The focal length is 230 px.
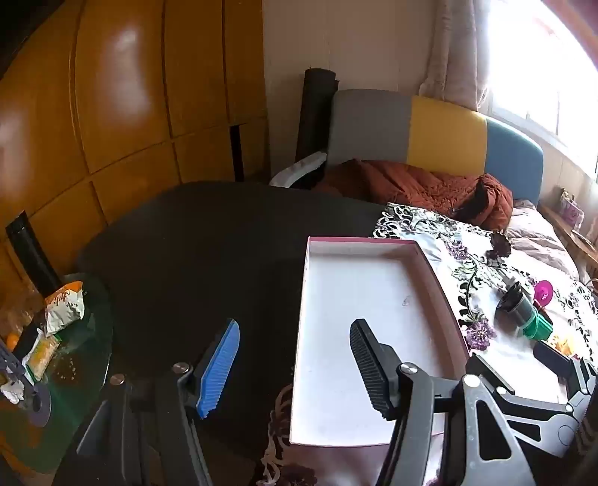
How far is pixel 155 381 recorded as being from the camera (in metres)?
0.062

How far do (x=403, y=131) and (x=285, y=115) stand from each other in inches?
30.76

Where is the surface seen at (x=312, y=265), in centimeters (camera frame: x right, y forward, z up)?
(2.9, 35.8, -0.7)

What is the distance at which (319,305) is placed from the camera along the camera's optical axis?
294mm

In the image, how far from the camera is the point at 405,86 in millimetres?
854

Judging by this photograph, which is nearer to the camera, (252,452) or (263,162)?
(252,452)

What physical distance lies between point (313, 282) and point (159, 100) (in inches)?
34.96

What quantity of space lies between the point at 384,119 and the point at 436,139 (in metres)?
0.250

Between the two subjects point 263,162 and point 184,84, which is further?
point 263,162

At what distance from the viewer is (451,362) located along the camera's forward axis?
0.204 m

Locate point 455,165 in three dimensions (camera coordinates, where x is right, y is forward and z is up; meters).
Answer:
(0.699, 0.756, 0.413)

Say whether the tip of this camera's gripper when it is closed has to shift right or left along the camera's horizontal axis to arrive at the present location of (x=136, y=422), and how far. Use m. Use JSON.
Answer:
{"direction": "left", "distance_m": 0.054}

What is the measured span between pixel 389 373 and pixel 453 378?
207mm

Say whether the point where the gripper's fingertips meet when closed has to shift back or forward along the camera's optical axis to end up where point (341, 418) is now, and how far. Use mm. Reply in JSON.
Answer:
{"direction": "forward", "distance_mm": 47}

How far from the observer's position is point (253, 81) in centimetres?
104.6

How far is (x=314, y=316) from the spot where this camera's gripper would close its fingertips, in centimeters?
15.7

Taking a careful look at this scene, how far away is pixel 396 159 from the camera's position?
0.875 meters

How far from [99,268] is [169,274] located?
220 millimetres

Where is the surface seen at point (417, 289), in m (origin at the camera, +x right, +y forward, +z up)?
(0.182, 0.303, -0.042)

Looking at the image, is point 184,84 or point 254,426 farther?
point 184,84

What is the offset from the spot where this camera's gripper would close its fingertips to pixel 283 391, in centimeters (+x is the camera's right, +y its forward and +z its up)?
(-1.0, 7.2, -9.5)

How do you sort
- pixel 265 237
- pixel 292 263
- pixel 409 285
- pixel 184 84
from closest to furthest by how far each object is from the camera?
pixel 409 285, pixel 292 263, pixel 265 237, pixel 184 84

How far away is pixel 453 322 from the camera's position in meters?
0.222

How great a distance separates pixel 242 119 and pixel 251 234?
3.290 ft

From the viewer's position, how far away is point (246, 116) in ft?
3.648

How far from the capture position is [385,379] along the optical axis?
0.230 ft

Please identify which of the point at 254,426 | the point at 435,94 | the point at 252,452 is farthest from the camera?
the point at 435,94
